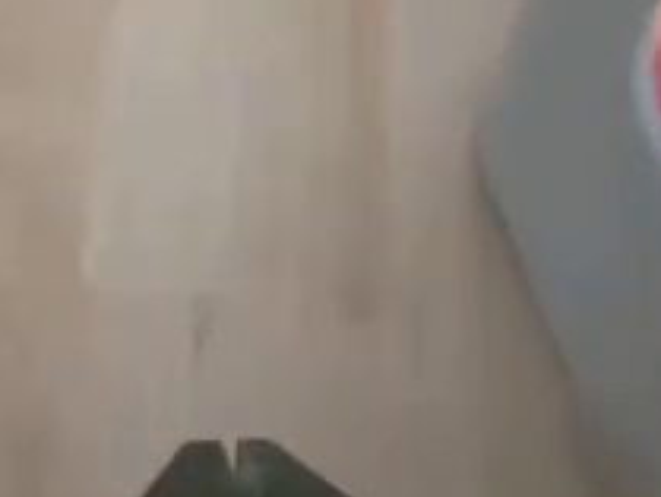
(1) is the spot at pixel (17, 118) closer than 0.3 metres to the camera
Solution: Yes
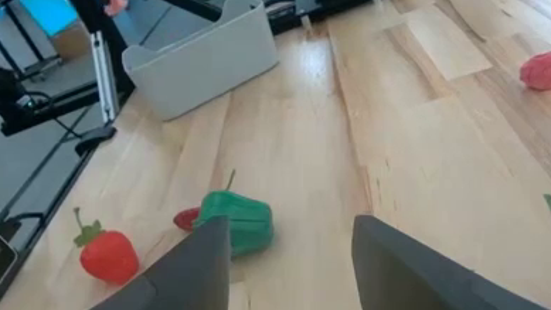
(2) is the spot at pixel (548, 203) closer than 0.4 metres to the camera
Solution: Yes
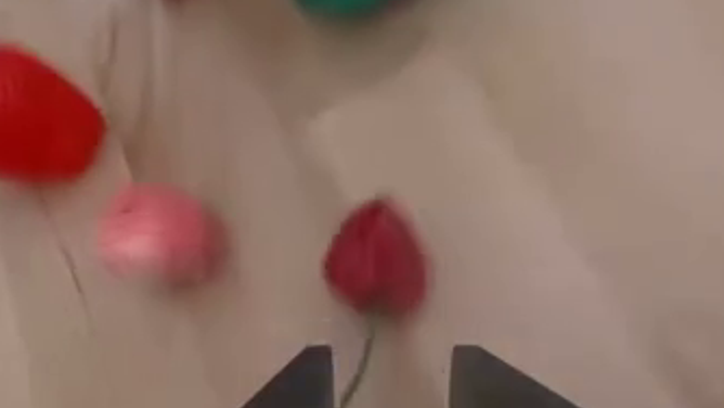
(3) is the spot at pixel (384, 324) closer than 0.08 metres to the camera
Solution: No
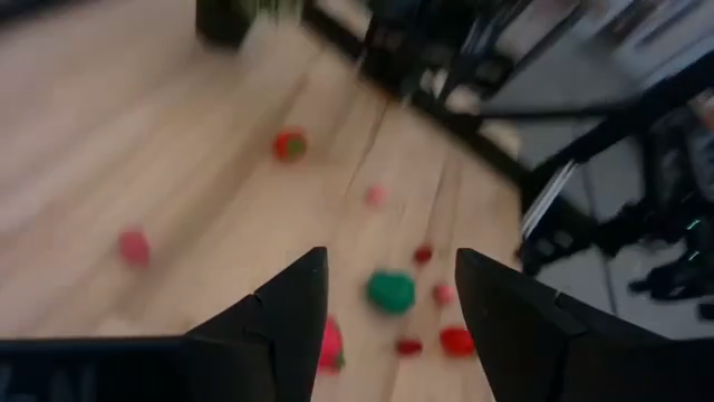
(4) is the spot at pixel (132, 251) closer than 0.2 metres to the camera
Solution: No
